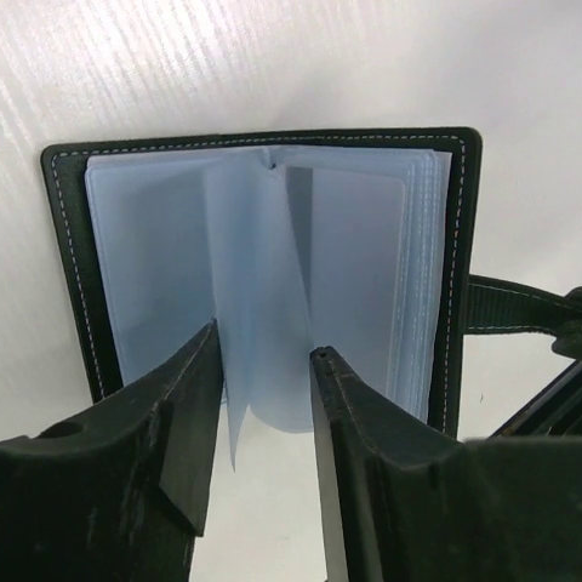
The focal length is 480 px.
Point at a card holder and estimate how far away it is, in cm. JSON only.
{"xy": [200, 229], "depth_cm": 15.9}
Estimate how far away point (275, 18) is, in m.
0.165
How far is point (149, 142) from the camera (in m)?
0.152
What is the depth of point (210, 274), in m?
0.165
